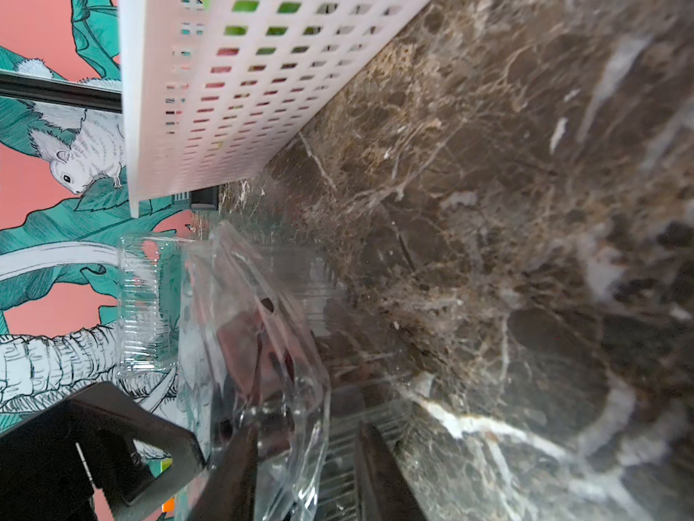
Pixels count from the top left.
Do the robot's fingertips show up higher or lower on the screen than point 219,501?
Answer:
higher
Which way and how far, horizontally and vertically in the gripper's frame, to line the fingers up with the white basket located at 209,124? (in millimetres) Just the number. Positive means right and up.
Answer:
(-46, 57)
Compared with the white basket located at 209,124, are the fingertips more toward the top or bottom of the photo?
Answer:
bottom
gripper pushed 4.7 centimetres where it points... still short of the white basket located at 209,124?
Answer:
yes
